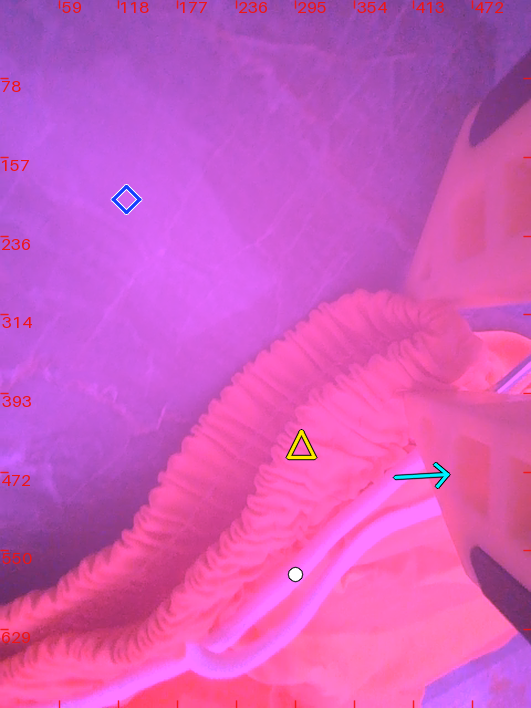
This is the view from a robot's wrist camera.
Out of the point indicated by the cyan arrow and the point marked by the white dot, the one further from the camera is the point marked by the white dot.
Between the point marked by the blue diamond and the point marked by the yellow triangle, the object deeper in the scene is the point marked by the yellow triangle.
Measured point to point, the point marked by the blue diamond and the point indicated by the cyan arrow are 6.8 cm apart.
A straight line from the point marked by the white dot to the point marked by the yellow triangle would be 3.4 cm long.
